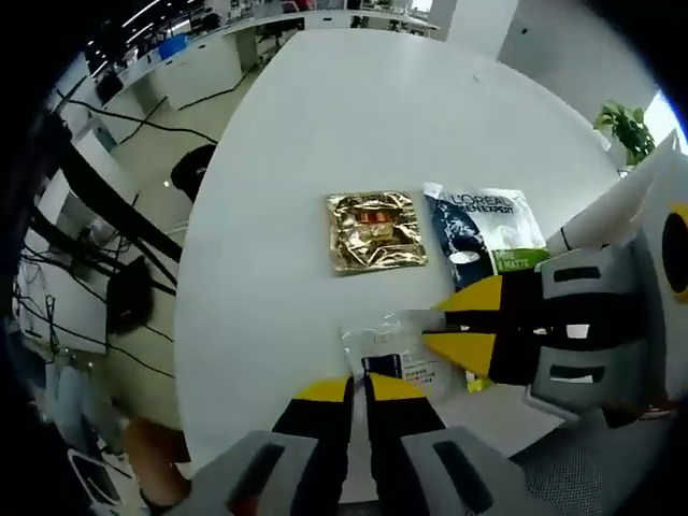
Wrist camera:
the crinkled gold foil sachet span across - 6cm
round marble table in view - NO
